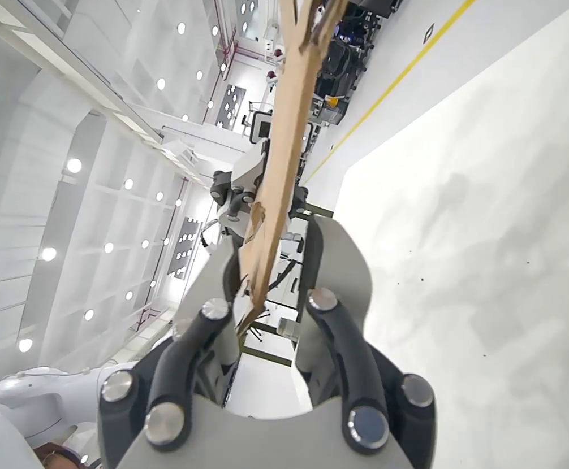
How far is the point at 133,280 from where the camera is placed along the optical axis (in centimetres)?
489.3

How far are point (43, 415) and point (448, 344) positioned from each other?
609 millimetres

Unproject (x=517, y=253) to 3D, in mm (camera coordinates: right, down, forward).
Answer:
(181, 14, 199)

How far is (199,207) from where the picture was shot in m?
5.581

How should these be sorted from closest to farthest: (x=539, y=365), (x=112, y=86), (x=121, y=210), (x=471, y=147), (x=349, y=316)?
(x=349, y=316), (x=539, y=365), (x=471, y=147), (x=112, y=86), (x=121, y=210)

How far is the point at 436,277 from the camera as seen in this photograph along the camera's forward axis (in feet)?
0.916

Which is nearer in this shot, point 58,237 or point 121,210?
point 58,237

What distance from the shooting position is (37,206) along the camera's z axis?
10.190ft

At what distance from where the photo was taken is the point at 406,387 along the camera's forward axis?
0.069 meters

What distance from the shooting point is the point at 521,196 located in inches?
8.19

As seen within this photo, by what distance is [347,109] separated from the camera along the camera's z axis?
10.029ft

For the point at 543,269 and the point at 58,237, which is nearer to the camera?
the point at 543,269

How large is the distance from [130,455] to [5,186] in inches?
159.28

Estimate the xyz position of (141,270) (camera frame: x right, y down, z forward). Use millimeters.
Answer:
(-2640, 631, 4997)

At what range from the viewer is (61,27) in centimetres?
264.6

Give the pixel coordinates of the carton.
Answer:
(290, 120)

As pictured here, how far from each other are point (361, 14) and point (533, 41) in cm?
313.5

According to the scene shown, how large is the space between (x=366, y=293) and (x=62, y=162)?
170.20 inches
